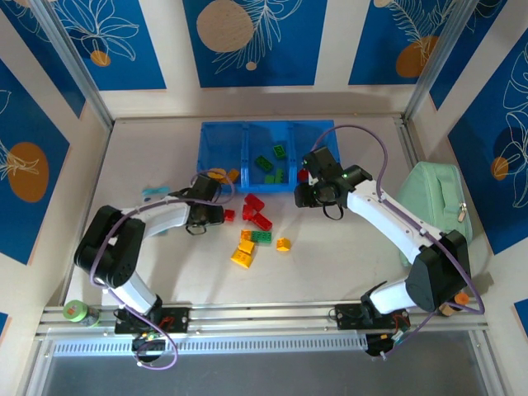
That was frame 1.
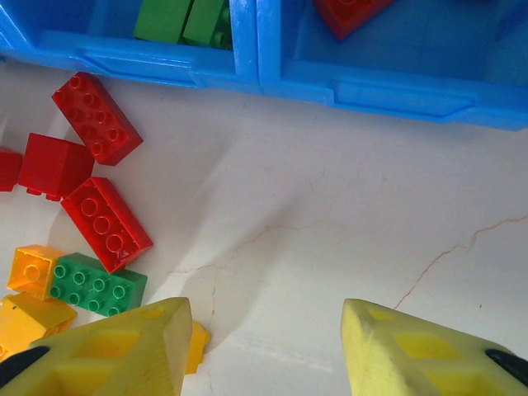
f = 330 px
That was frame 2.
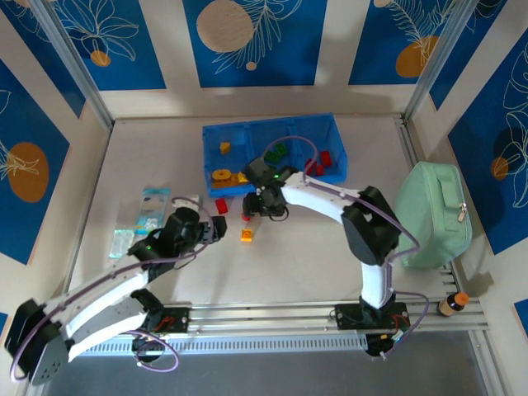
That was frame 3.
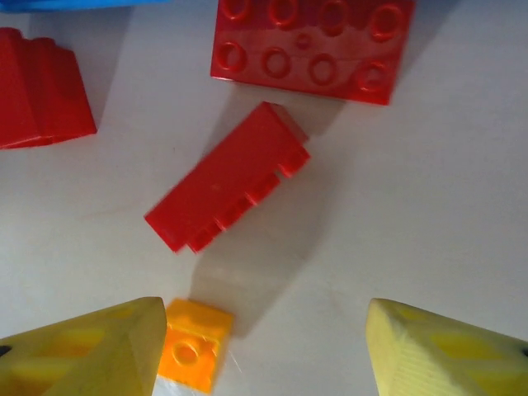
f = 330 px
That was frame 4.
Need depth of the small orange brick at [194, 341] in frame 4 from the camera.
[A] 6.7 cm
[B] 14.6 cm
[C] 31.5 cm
[B]
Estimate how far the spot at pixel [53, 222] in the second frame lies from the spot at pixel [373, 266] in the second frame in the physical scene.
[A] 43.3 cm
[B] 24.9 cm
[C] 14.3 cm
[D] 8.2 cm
[B]
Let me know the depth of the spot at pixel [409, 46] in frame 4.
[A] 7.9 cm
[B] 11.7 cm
[B]
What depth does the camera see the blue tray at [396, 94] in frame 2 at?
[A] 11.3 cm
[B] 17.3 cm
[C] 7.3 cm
[B]
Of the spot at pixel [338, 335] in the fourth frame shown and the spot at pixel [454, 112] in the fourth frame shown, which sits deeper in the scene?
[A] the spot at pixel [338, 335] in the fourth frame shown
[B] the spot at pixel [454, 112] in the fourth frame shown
[A]
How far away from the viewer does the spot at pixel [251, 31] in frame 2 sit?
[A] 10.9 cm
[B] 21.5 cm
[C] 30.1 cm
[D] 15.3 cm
[D]
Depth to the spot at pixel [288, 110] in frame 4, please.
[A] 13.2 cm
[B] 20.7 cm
[A]
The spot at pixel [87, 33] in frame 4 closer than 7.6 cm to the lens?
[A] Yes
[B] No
[B]
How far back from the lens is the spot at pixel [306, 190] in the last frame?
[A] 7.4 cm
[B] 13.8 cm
[B]
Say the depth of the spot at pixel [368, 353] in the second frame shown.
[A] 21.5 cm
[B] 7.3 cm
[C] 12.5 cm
[B]
